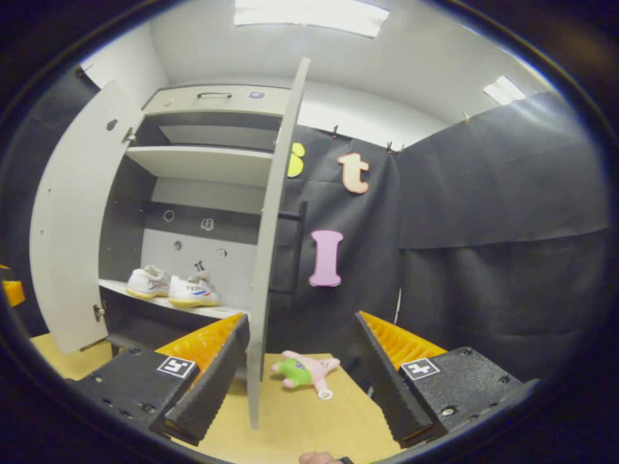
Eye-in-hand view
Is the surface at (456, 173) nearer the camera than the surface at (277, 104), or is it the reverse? surface at (277, 104)
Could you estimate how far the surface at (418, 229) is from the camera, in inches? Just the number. 37.3
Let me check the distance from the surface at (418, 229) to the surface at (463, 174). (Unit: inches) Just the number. 15.7
